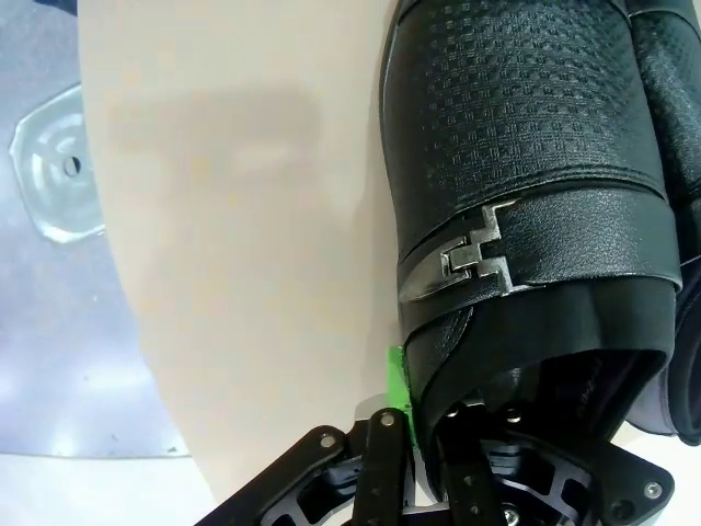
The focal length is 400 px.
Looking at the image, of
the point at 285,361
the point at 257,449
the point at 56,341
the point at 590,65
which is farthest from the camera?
the point at 56,341

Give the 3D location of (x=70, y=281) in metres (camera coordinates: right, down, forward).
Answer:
(-0.859, 0.036, 1.004)

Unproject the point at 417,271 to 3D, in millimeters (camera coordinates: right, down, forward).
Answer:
(19, 1, 110)

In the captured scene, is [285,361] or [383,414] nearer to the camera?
[383,414]

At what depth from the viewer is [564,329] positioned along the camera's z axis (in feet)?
0.277

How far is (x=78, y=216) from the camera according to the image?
0.587 m

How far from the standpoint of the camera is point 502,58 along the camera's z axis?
9.5 centimetres

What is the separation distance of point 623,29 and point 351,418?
21.7cm

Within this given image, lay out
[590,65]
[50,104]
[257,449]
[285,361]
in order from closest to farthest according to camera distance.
[590,65] < [285,361] < [257,449] < [50,104]

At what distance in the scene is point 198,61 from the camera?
0.412 ft

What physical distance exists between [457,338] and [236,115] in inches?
4.31

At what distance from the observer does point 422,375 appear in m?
0.108

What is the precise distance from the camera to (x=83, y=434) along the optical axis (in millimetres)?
1236

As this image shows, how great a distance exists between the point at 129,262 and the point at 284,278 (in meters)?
0.067

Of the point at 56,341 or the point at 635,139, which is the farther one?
the point at 56,341

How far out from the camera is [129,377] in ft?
3.838

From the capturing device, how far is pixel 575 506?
7.6cm

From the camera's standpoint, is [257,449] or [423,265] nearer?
[423,265]

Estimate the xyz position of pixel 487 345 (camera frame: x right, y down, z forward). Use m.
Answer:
(0.034, 0.019, 0.094)

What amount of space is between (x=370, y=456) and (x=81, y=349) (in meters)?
1.366

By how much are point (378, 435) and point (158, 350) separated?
116 mm

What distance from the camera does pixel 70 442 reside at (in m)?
1.241

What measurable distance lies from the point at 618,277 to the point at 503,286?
0.099 ft
